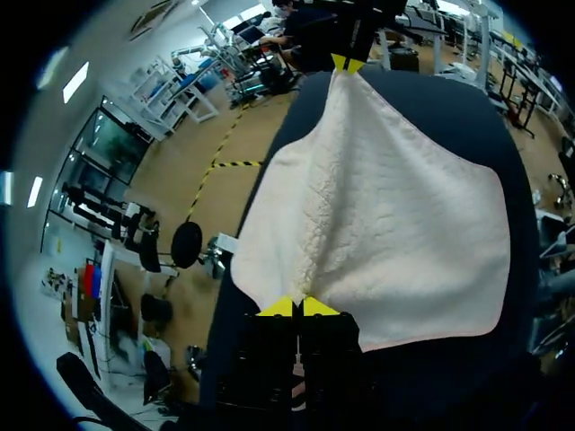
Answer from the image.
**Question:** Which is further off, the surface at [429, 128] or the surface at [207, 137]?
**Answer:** The surface at [207, 137]

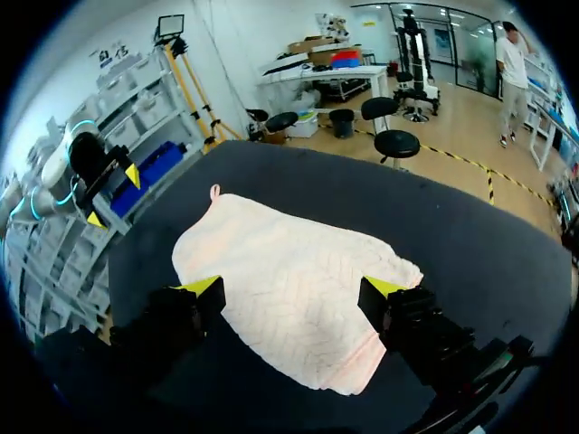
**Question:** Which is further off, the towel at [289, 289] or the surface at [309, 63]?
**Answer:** The surface at [309, 63]

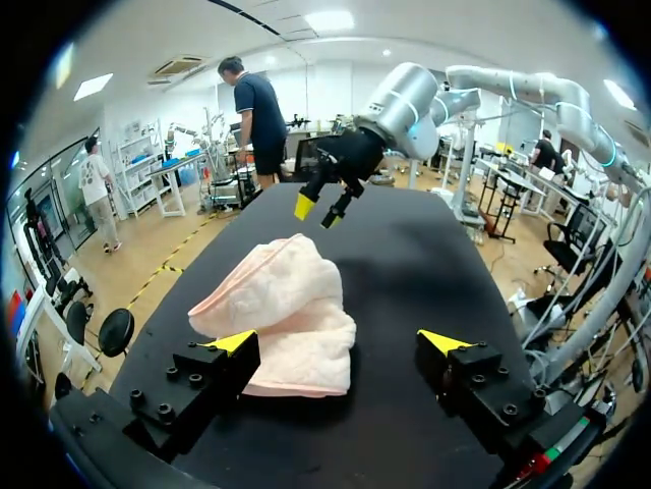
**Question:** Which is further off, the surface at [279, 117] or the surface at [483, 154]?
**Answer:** The surface at [483, 154]

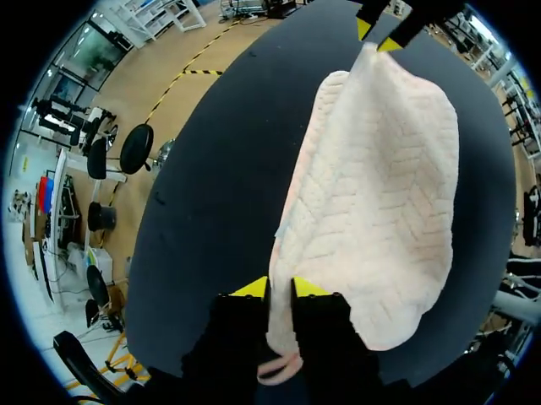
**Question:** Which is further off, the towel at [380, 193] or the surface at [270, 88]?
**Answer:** The surface at [270, 88]

